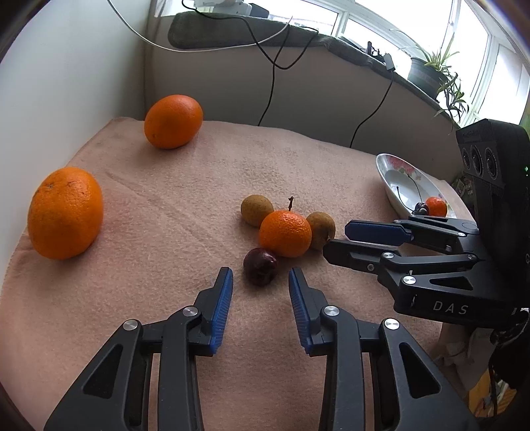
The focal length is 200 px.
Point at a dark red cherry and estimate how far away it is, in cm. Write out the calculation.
Position in the image: (261, 266)
Endpoints: (251, 283), (268, 251)
Size in pixels = sqrt((268 - 251)**2 + (283 - 251)**2) = 36 px
Real size ~ 2.4 cm
Distance from the camera = focal length * real size / size in pixels = 200 * 2.4 / 36 = 13.3 cm
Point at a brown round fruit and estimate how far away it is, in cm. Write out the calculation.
Position in the image: (257, 210)
Endpoints: (244, 221), (265, 197)
Size in pixels = sqrt((265 - 244)**2 + (221 - 197)**2) = 32 px
Real size ~ 2.6 cm
Distance from the camera = focal length * real size / size in pixels = 200 * 2.6 / 32 = 16.2 cm
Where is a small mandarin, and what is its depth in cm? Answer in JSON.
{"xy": [286, 233], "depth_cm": 13.1}
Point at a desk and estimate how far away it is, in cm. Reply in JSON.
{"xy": [166, 206], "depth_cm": 15.5}
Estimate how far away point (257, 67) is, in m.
0.31
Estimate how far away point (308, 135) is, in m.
0.44
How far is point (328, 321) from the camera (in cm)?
7.1
